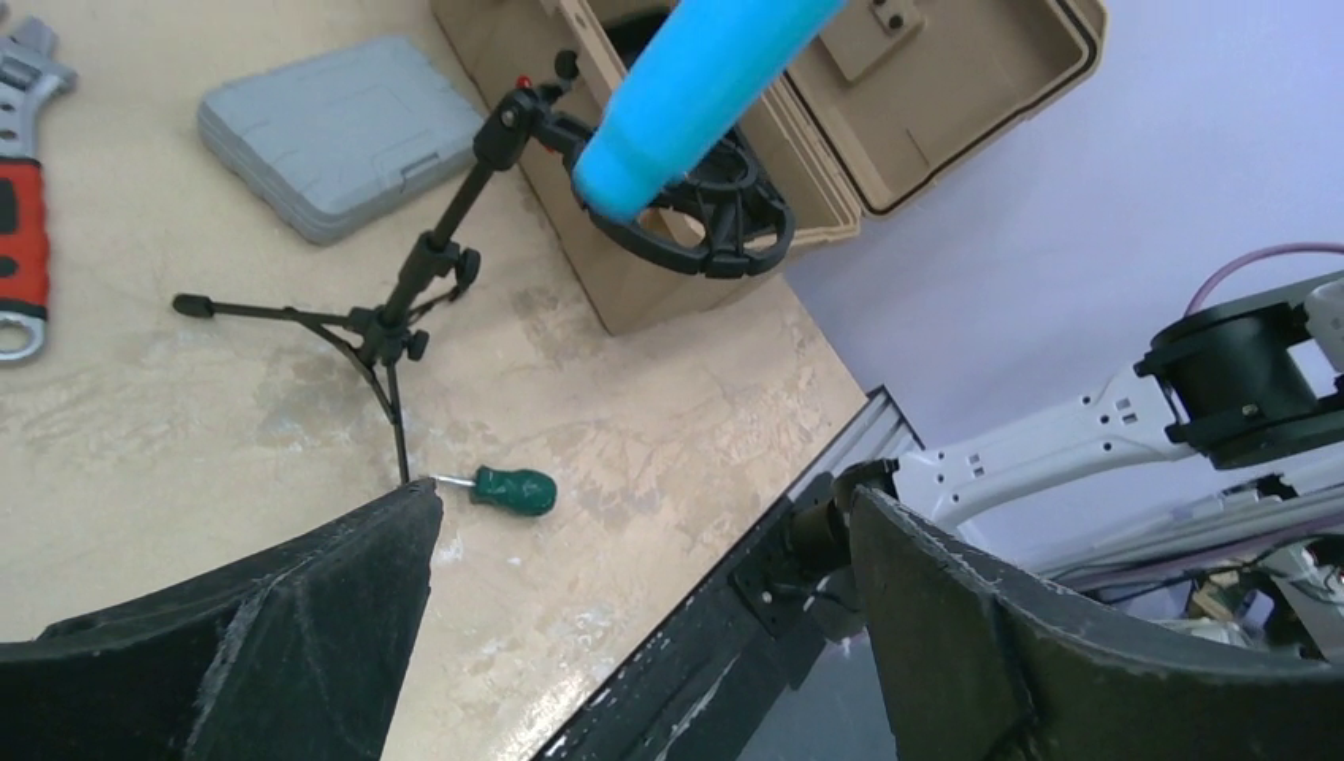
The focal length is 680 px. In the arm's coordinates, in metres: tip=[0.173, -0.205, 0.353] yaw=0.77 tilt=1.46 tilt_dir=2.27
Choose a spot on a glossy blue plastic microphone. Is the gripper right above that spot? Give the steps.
Glossy blue plastic microphone: pixel (725, 43)
Going straight down, the gripper lands at: (320, 709)
Error right in the image ≈ -0.009 m (measured parallel to the ground, though from here the point appears right of the landing spot)
Error up in the image ≈ 0.107 m
Image right, in the arm's axes = (cos(yaw), sin(yaw)) = (cos(0.77), sin(0.77)) = (0.718, 0.696)
Image up, in the arm's axes = (-sin(yaw), cos(yaw)) = (-0.696, 0.718)
Move = error right × image right + error up × image up = -0.009 × (0.718, 0.696) + 0.107 × (-0.696, 0.718) = (-0.081, 0.071) m
New position = tip + move = (0.173, -0.205) + (-0.081, 0.071) = (0.092, -0.134) m
Length of the move = √((-0.081)² + 0.071²) = 0.108 m
Lined up (within 0.02 m)? 0.108 ≥ 0.02, so no
